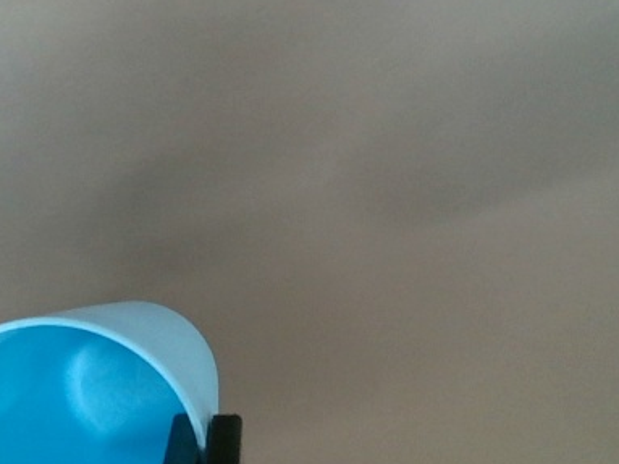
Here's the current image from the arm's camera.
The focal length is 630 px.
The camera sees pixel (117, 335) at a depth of 15 centimetres.
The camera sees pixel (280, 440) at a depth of 44 centimetres.
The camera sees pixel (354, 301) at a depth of 39 centimetres.
